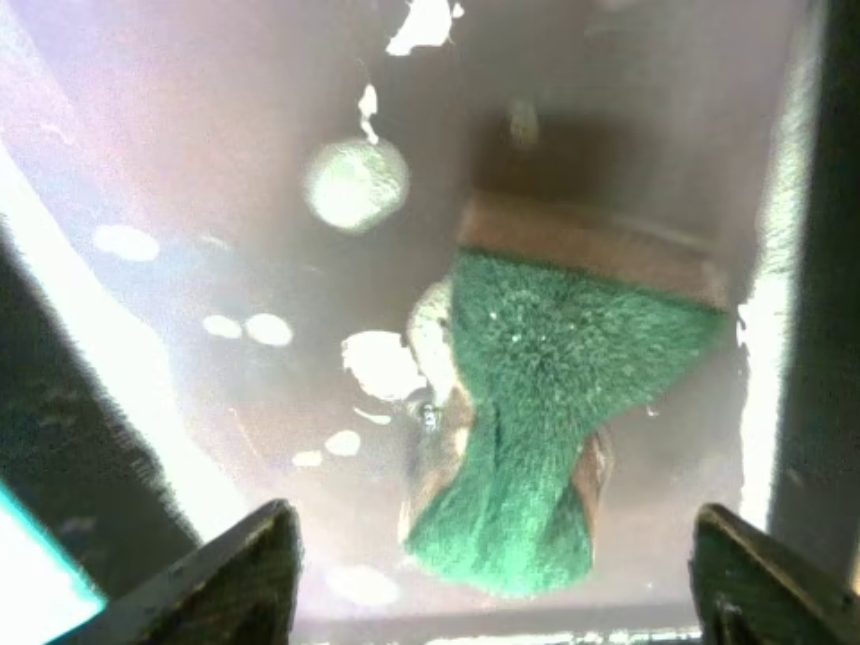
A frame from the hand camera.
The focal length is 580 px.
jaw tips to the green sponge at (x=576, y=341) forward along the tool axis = 1.4 in
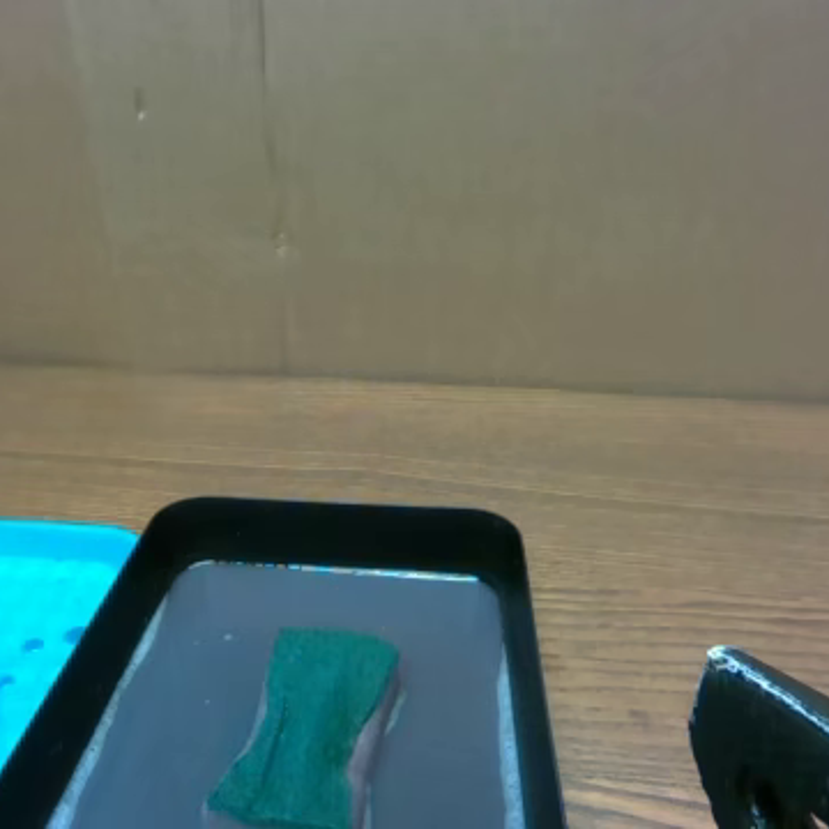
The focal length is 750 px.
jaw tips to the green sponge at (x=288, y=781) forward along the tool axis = 4.5 in
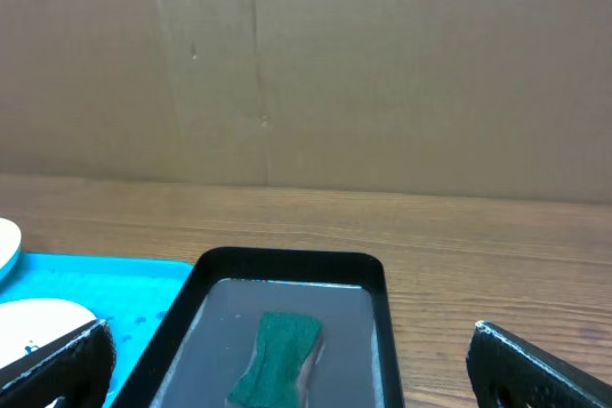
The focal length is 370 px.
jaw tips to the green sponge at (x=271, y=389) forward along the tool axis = 4.4 in
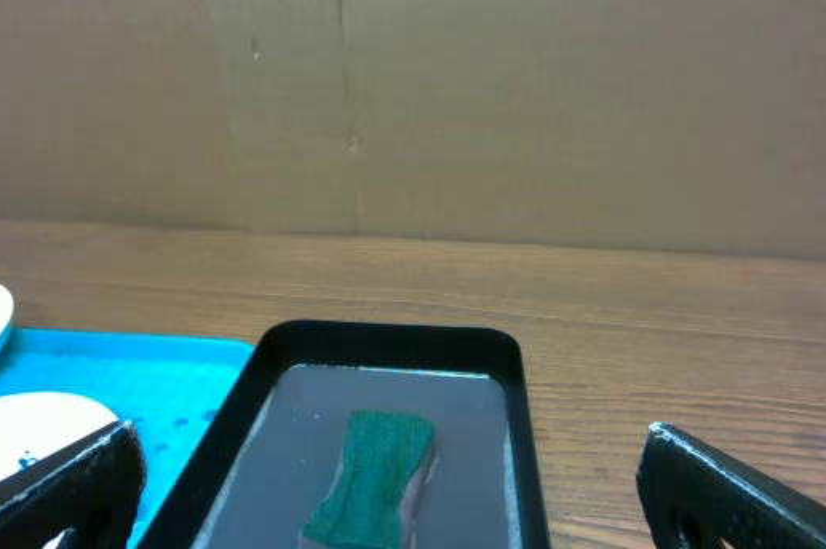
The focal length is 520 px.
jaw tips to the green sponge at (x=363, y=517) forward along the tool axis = 4.5 in
